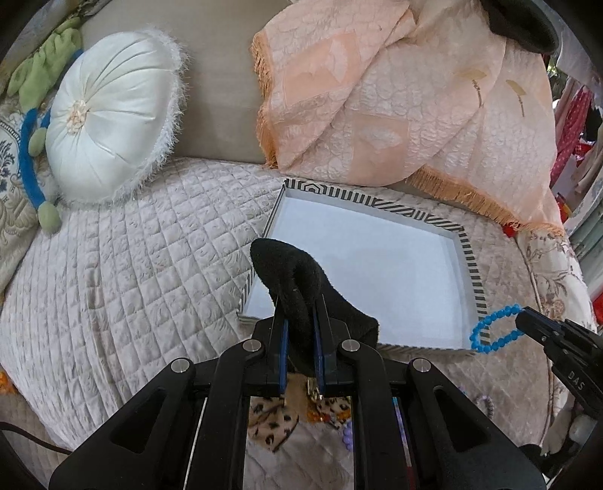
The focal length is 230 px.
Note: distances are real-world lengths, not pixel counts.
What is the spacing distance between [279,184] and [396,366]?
37.7 cm

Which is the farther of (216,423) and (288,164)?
(288,164)

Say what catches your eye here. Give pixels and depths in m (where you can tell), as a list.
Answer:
- tray [469, 264]: 0.308 m
- bracelet [494, 332]
- round white cushion [113, 117]

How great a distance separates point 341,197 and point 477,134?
1.010 feet

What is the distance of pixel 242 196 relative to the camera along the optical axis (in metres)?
0.377

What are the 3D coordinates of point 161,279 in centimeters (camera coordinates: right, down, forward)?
(-18.1, 4.3, 27.0)

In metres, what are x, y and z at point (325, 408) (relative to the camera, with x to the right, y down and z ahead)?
(0.027, 0.162, 0.193)

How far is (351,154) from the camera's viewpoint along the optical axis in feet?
1.277

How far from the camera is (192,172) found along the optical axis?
0.420 m

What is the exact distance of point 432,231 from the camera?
0.367 m

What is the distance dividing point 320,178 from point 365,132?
0.122 m

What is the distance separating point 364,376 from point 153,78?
1.492ft

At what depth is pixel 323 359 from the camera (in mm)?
71

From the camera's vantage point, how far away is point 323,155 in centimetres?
40.4

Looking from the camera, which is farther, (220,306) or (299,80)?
(299,80)

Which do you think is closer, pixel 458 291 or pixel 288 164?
pixel 458 291

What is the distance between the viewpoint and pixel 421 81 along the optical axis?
290mm

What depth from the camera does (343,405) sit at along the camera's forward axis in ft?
0.654
